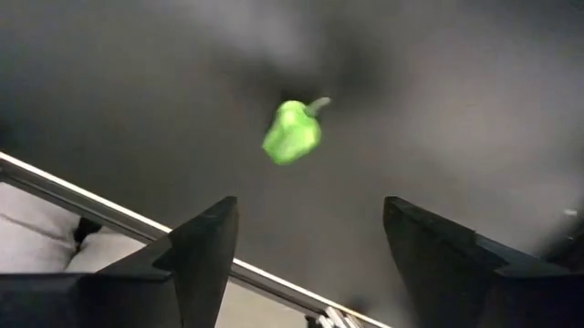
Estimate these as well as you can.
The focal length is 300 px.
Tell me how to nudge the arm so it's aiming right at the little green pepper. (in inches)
Left: 0.4 inches / up: 0.5 inches.
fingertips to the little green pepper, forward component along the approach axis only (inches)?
2.5 inches.
